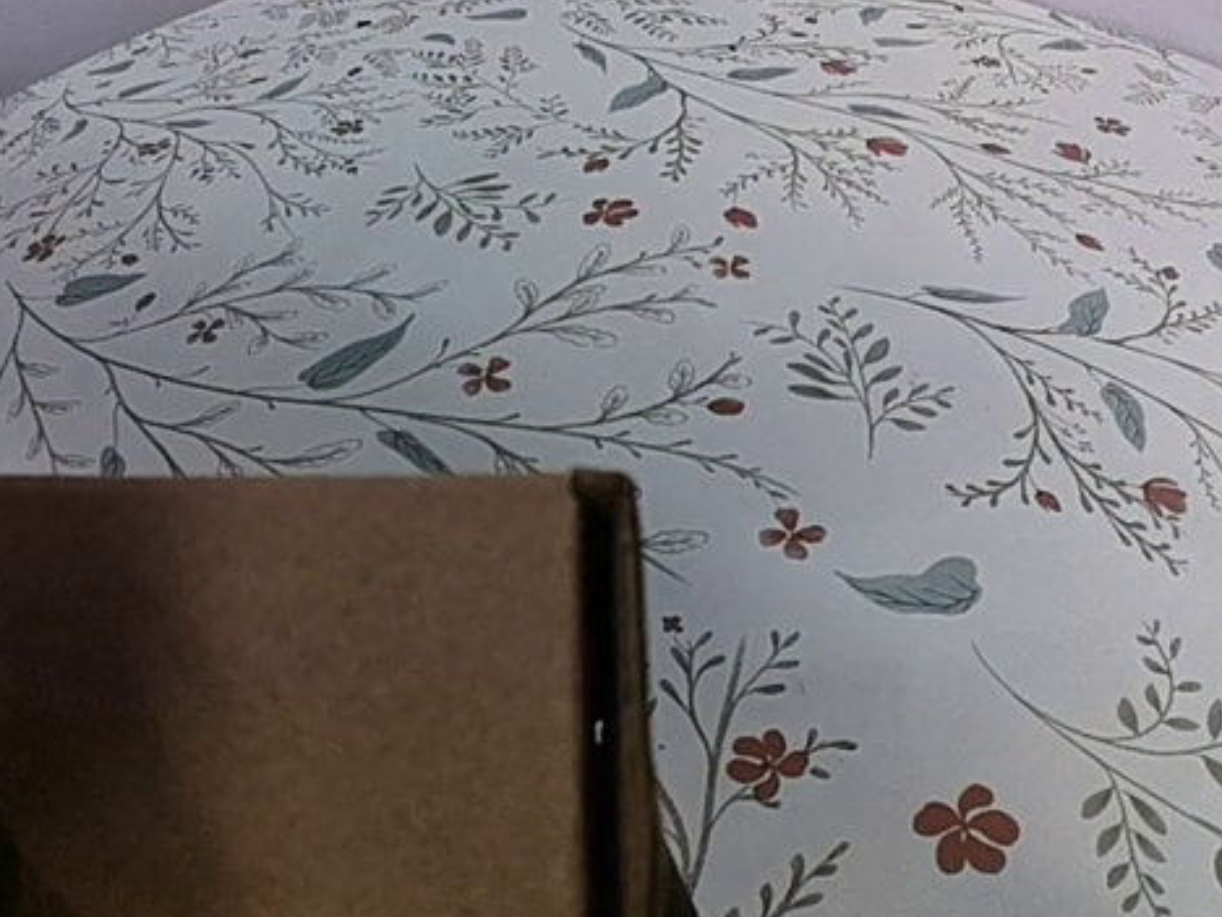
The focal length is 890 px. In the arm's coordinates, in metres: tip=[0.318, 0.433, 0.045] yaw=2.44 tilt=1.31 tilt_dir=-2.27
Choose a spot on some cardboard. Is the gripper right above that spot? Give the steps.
Cardboard: pixel (301, 738)
Going straight down, the gripper lands at: (585, 837)
Error right in the picture ≈ -0.018 m
Error up in the picture ≈ -0.011 m, after correcting for the viewing angle (in raw pixels, the point is above the landing spot)
Picture right, in the arm's axes = (cos(yaw), sin(yaw)) = (cos(2.44), sin(2.44)) = (-0.764, 0.645)
Picture up, in the arm's axes = (-sin(yaw), cos(yaw)) = (-0.645, -0.764)
Move = error right × picture right + error up × picture up = -0.018 × (-0.764, 0.645) + (-0.011) × (-0.645, -0.764) = (0.021, -0.003) m
Target = tip + move = (0.318, 0.433) + (0.021, -0.003) = (0.339, 0.430) m
Length of the move = √(0.021² + (-0.003)²) = 0.021 m
Lined up (within 0.02 m)? 0.021 ≥ 0.02, so no
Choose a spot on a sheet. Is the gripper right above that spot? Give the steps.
Sheet: pixel (975, 317)
Going straight down, the gripper lands at: (585, 837)
Error right in the picture ≈ 0.104 m
Error up in the picture ≈ 0.139 m
Picture right, in the arm's axes = (cos(yaw), sin(yaw)) = (cos(2.44), sin(2.44)) = (-0.764, 0.645)
Picture up, in the arm's axes = (-sin(yaw), cos(yaw)) = (-0.645, -0.764)
Move = error right × picture right + error up × picture up = 0.104 × (-0.764, 0.645) + 0.139 × (-0.645, -0.764) = (-0.169, -0.039) m
Target = tip + move = (0.318, 0.433) + (-0.169, -0.039) = (0.149, 0.394) m
Length of the move = √((-0.169)² + (-0.039)²) = 0.173 m
Lined up (within 0.02 m)? 0.173 ≥ 0.02, so no
